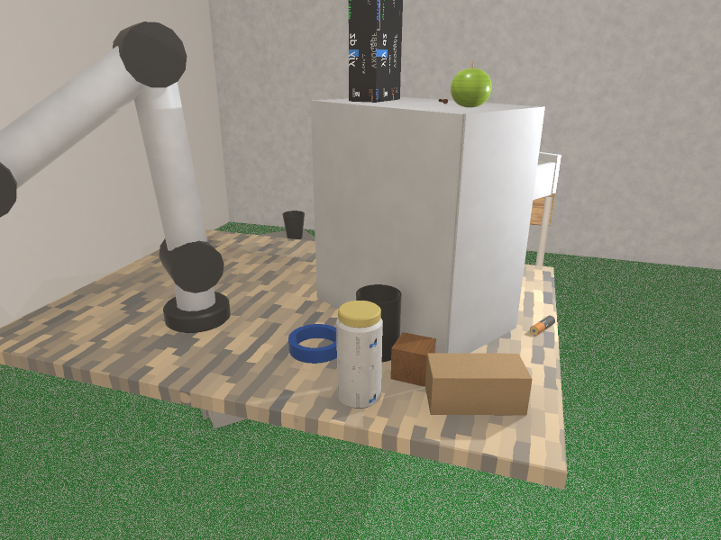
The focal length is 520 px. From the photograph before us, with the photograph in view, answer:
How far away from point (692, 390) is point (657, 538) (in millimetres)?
924

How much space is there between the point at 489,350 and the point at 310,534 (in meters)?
0.961

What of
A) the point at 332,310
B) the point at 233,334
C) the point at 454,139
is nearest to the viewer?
the point at 454,139

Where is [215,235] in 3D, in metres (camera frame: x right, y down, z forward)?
(-0.428, -0.103, 1.533)

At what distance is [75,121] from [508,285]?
0.759m

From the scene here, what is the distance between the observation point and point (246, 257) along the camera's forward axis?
1.358 meters

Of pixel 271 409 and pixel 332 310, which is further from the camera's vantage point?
pixel 332 310

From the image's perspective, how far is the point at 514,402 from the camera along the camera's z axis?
0.746 meters

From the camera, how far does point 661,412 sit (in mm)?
2071

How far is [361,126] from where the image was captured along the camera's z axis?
0.888 meters

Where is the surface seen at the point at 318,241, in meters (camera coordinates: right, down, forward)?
(-0.087, -0.059, 1.073)

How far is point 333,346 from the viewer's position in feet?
2.921

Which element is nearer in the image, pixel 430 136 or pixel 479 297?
pixel 430 136

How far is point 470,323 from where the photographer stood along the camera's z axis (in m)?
0.890

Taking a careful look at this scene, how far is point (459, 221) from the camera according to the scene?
2.577ft

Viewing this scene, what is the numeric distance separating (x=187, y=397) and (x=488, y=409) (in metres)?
0.461

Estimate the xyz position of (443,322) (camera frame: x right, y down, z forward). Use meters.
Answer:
(0.138, 0.087, 0.854)

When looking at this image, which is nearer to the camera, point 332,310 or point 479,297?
point 479,297

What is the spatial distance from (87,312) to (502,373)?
0.827 m

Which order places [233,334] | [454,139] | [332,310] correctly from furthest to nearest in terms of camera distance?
1. [332,310]
2. [233,334]
3. [454,139]

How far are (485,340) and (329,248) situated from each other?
0.354 metres

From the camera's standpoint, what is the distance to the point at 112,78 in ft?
2.595

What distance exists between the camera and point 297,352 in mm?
885
